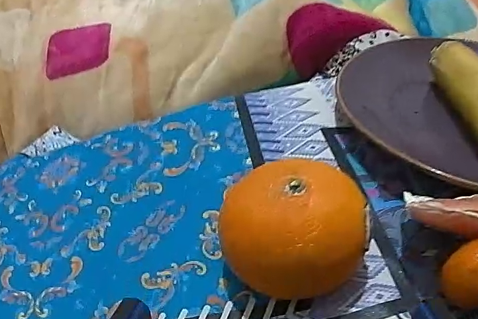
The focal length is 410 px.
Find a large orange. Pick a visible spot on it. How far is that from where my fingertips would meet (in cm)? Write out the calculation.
Where the fingertips would meet: pixel (282, 303), depth: about 13.1 cm
Large orange: pixel (294, 225), depth: about 15.0 cm
Forward = object depth - fingertip depth = 15.0 - 13.1 = 1.9 cm
Right of the fingertips: about 0.4 cm
Down from the fingertips: about -2.4 cm
Straight-line distance = sqrt(forward^2 + right^2 + down^2) = sqrt(1.9^2 + 0.4^2 + (-2.4)^2) = 3.1 cm
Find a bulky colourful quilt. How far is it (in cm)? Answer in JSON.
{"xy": [95, 40], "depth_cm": 45.0}
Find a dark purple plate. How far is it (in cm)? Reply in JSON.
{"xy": [389, 97], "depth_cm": 26.9}
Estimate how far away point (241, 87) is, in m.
0.434
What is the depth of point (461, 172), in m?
0.208
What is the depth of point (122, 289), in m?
0.180
